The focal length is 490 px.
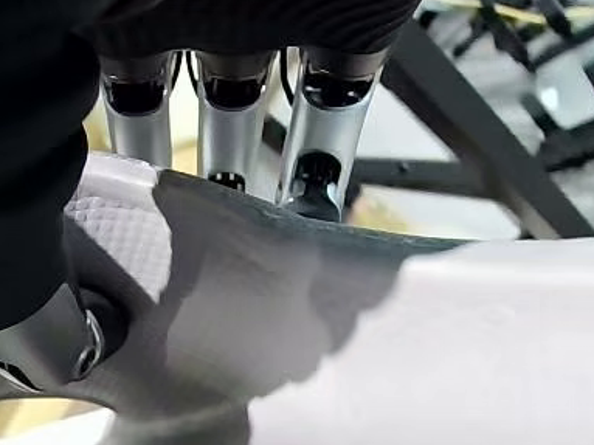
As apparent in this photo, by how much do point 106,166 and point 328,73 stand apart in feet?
0.176

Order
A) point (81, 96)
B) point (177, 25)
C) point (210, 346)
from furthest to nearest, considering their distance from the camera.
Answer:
point (210, 346), point (177, 25), point (81, 96)

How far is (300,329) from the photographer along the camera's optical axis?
119 millimetres

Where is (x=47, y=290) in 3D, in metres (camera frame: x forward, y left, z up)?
(0.071, 0.039, -0.010)

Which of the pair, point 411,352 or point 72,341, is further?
point 411,352

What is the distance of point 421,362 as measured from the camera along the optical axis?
12.7 centimetres

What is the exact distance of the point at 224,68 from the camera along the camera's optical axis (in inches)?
4.81

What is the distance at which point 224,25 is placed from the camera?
0.267ft

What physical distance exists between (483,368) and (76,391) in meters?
0.101

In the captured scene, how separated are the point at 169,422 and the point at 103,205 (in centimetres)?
6.0

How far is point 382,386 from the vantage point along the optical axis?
125 millimetres

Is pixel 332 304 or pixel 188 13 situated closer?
pixel 188 13

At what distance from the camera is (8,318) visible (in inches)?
2.69

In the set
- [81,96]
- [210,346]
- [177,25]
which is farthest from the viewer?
[210,346]

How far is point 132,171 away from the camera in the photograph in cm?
10.4

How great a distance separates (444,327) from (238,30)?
85 mm

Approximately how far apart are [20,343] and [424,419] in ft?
0.312

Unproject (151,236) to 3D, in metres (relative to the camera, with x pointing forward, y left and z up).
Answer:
(0.106, 0.032, -0.003)

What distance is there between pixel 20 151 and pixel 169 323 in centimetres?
6.6

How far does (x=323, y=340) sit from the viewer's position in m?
0.122

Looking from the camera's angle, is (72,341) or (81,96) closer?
(81,96)

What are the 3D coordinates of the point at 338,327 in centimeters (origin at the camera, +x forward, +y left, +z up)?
(12.2, -1.0, -2.6)

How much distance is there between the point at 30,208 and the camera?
58 mm
